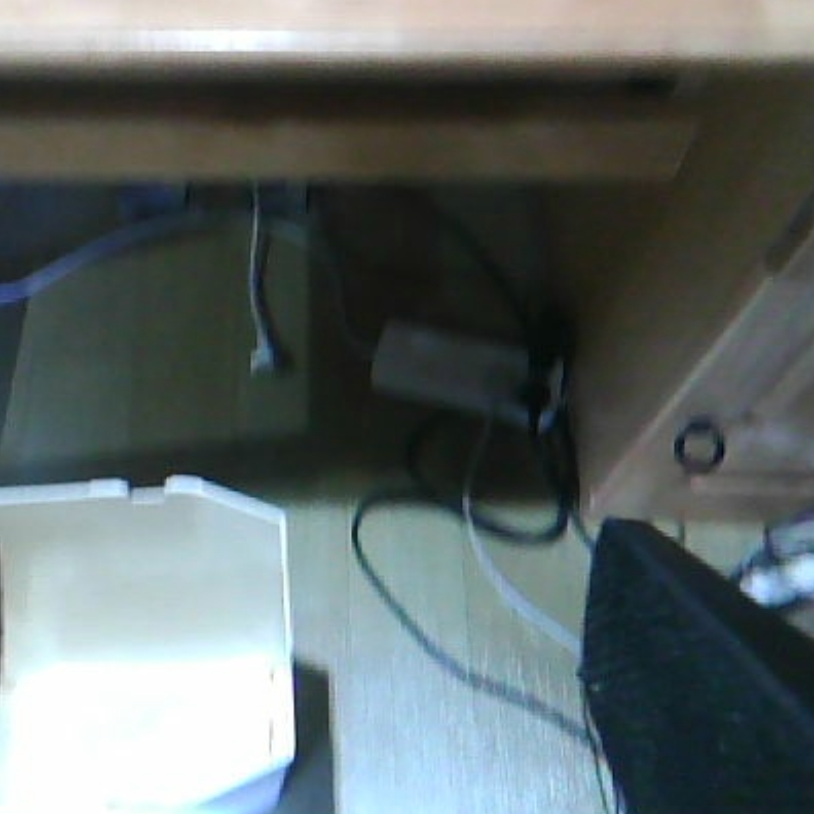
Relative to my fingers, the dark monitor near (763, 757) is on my right.
